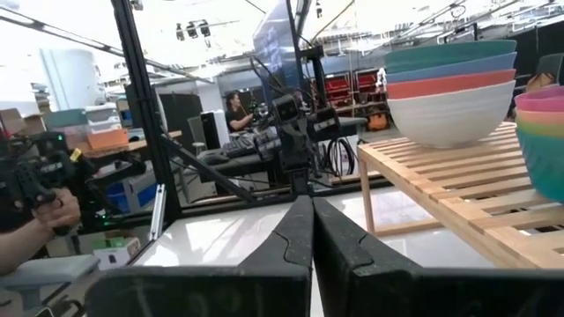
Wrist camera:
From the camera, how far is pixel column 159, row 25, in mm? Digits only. 4582
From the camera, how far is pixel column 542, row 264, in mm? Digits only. 136
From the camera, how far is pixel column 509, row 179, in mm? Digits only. 253
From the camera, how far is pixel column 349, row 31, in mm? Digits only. 4566
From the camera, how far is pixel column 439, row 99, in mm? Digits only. 348
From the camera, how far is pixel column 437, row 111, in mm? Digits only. 354
